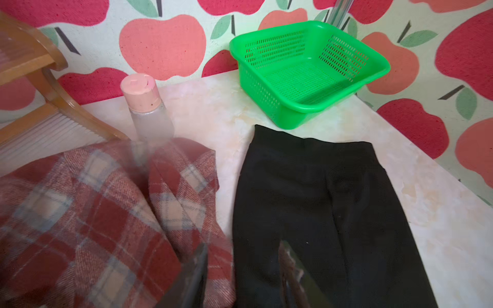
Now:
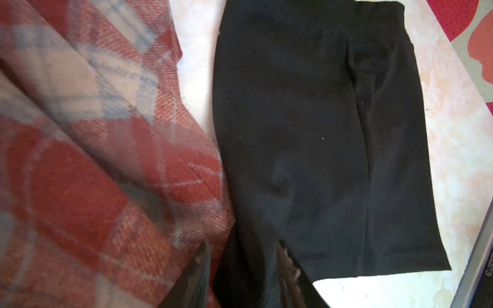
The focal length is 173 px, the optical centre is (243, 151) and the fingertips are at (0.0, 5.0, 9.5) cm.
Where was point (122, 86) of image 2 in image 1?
[191, 214]
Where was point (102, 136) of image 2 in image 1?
[179, 238]
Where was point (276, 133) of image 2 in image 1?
[271, 237]
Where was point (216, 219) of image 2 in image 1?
[226, 293]
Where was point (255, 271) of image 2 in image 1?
out of view
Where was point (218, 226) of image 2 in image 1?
[227, 298]
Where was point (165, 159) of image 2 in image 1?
[203, 251]
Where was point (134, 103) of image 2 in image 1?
[194, 222]
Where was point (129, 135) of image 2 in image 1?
[190, 238]
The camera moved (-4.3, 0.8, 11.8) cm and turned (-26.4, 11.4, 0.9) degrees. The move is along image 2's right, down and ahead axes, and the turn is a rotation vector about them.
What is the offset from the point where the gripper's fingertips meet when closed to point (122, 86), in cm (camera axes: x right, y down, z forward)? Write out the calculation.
In image 1: (191, 214)
Lens distortion: small, but non-square pixels can throw off triangulation
Depth ≈ 9.2 cm
Right of the camera ≈ -6.5 cm
Down from the camera ≈ -3.2 cm
Offset = (right, down, depth) − fingertips = (-6.5, -3.2, 9.2) − (0.0, 5.0, 9.5) = (-6.5, -8.2, -0.3) cm
Is that point where the fingertips would close? no
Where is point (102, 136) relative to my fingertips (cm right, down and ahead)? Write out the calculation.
In image 1: (179, 238)
Lens distortion: small
With the camera's turn undone = (179, 238) rotated by (26.4, -11.4, -0.9) degrees = (147, 156)
Disparity in x = 147 − 102 = 45 px
Pixels from centre = 147 − 243 = -96 px
Depth = (focal length × move right − pixels from centre × move ahead) ÷ disparity = (173 × (-4.3) − (-96) × 11.8) ÷ 45 = (-743.9 − (-1132.8)) ÷ 45 = 388.9 ÷ 45 = 8.6 cm
Right of the camera = (x − centre x) × depth ÷ focal length = (102 − 243) × 8.6 ÷ 173 = -7.0 cm
Down from the camera = (y − centre y) × depth ÷ focal length = (136 − 151) × 8.6 ÷ 173 = -0.7 cm
Offset = (right, down, depth) − fingertips = (-7.0, -0.7, 8.6) − (0.0, 5.0, 9.5) = (-7.0, -5.7, -0.9) cm
Is that point where the fingertips would close? no
